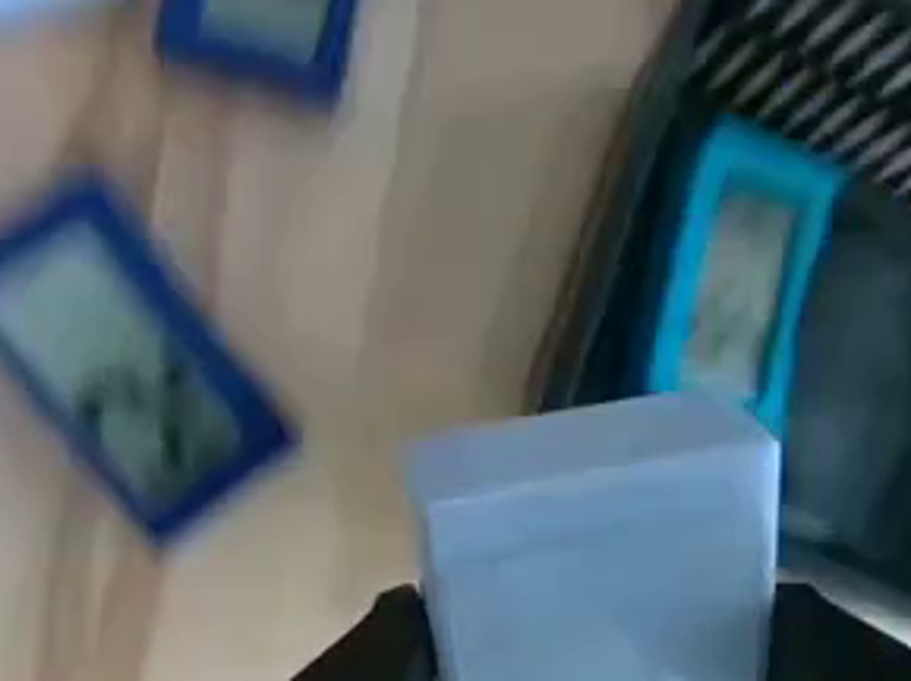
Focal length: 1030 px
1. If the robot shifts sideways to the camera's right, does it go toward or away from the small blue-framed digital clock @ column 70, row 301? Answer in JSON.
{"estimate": "away from"}
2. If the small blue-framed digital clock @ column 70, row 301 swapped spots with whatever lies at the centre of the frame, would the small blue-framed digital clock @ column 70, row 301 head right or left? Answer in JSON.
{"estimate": "right"}
